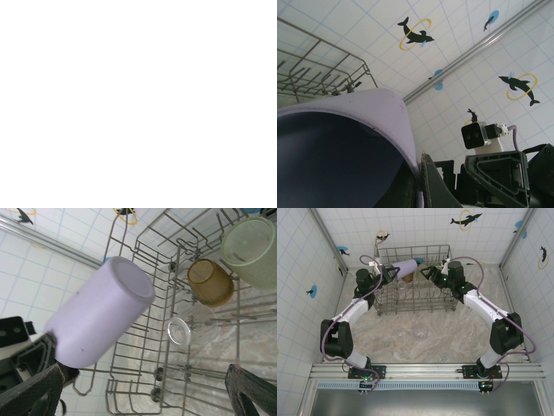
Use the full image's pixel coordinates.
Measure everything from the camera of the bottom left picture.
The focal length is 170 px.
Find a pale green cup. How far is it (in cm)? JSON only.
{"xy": [253, 251], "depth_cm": 19.2}
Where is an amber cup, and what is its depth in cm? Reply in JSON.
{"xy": [210, 282], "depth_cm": 27.7}
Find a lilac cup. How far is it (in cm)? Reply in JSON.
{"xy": [101, 312], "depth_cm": 15.8}
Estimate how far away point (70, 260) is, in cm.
69.5
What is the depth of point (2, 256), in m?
0.576
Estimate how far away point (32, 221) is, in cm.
56.4
